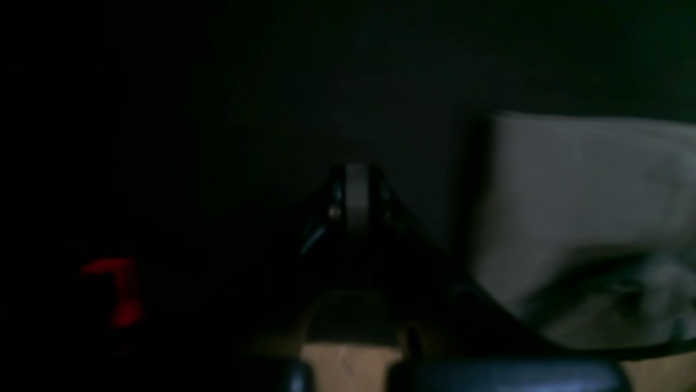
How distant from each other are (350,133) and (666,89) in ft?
0.82

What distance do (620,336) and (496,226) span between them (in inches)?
5.75

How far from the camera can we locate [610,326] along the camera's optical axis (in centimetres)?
24.5

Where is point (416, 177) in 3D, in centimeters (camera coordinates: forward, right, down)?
(23.0, 4.9, -1.7)

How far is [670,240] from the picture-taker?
0.24 metres

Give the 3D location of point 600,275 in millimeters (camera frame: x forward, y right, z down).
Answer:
(246, 208, 64)

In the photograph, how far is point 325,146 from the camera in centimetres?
22.5

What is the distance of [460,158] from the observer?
0.23 metres

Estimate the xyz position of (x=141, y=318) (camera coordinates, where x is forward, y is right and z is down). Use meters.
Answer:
(0.237, -0.172, 0.097)

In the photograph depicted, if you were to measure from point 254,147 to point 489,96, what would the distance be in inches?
7.16

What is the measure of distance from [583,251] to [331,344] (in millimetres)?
225

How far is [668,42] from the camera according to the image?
0.22 m

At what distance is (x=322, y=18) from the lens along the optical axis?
0.693 feet

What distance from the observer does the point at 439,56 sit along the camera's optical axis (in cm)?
21.8

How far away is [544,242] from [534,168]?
0.06m

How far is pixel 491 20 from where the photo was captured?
215mm

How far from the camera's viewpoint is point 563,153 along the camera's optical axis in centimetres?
23.2

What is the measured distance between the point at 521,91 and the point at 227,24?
223mm
